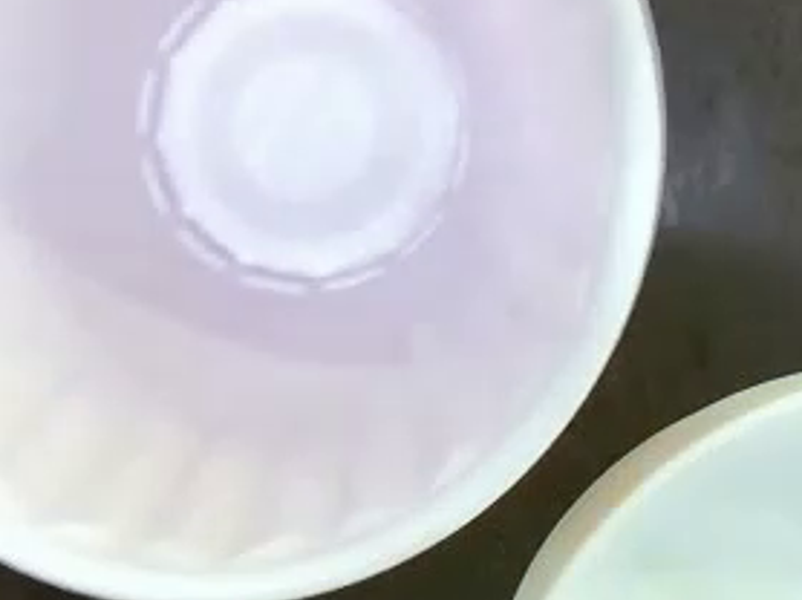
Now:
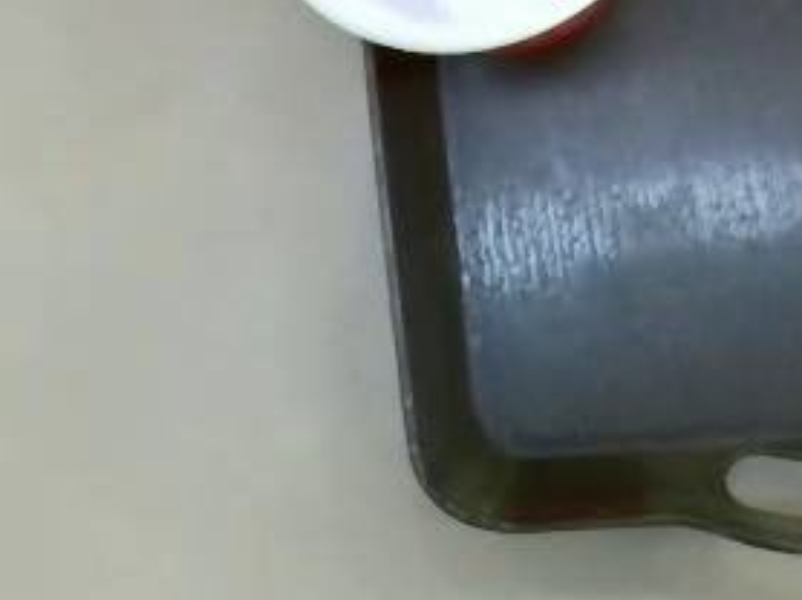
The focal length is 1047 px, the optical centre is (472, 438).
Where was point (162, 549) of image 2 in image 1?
out of view
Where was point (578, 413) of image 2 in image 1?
out of view
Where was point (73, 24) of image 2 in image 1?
out of view
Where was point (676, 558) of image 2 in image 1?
out of view
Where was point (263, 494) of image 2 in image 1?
out of view
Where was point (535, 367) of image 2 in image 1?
out of view
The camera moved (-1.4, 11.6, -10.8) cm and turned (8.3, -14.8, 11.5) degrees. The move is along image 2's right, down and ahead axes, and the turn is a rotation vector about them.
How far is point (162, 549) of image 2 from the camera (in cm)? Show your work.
In image 1: out of view, so can't triangulate
Depth by eye ≈ 38.1 cm
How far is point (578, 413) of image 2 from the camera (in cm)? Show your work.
In image 1: out of view, so can't triangulate
Depth by eye ≈ 34.6 cm
